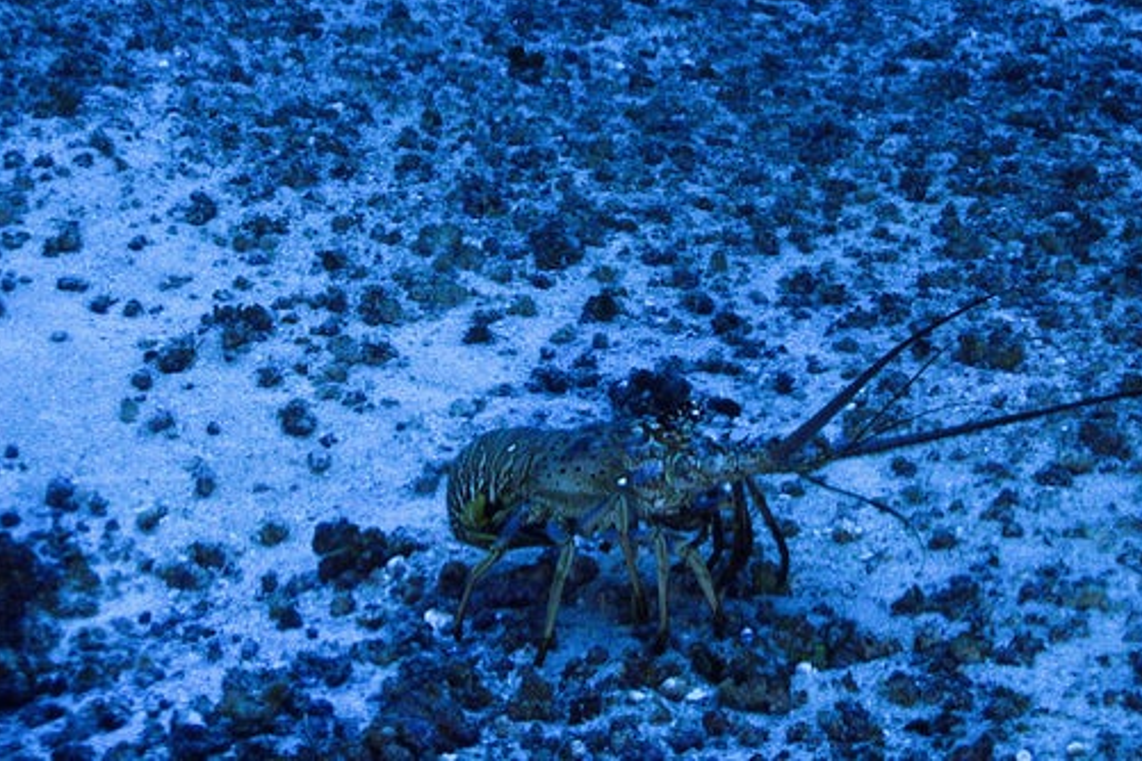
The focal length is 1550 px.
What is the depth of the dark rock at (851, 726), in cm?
410.9
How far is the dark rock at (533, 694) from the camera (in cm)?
425.8
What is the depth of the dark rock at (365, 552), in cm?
485.2
